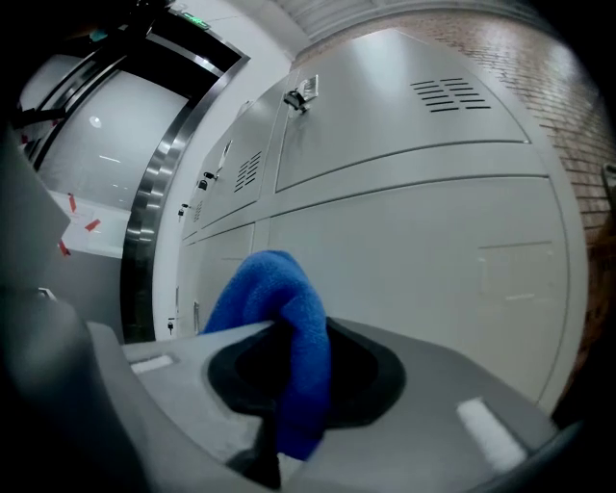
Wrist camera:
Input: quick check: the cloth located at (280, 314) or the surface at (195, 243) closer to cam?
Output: It looks like the cloth located at (280, 314) is nearer.
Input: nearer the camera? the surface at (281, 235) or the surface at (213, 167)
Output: The surface at (281, 235) is the nearer one.
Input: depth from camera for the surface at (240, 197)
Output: 222 mm.
